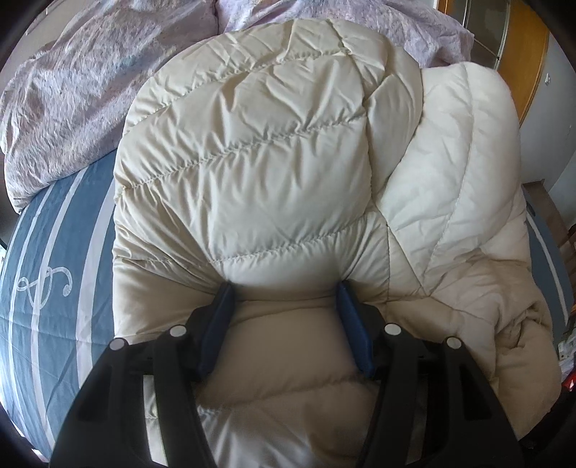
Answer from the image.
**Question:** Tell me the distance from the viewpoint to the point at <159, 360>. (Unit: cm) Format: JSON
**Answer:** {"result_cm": 5.4}

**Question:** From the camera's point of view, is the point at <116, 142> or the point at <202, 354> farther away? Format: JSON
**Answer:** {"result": "point at <116, 142>"}

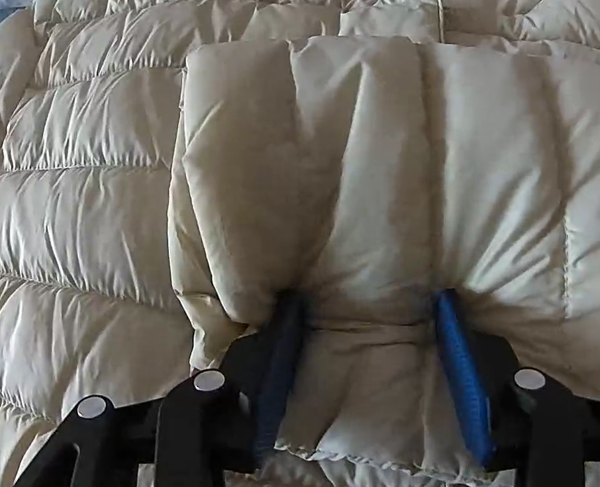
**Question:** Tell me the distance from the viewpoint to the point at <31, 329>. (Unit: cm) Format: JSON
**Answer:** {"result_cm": 10.4}

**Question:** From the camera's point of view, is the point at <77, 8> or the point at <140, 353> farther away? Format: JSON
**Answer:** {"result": "point at <77, 8>"}

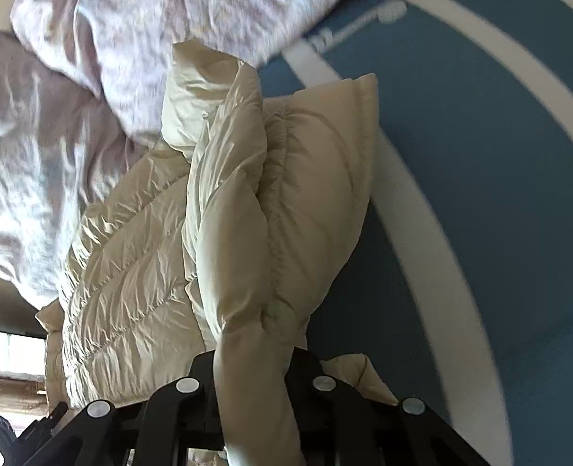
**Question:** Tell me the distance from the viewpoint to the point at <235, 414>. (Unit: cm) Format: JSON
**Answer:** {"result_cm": 6.0}

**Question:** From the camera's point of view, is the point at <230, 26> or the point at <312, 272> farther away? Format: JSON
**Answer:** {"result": "point at <230, 26>"}

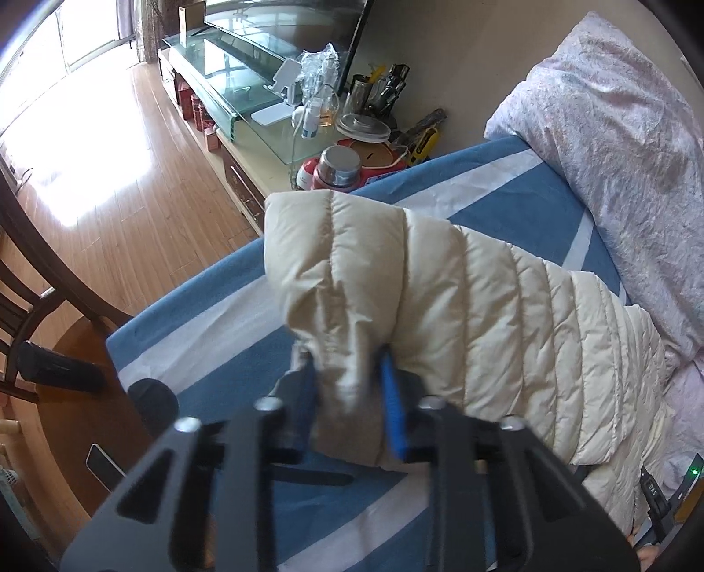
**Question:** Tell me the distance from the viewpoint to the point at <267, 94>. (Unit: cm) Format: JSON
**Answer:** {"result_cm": 60.5}

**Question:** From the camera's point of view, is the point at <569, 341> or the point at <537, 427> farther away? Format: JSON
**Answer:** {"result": "point at <569, 341>"}

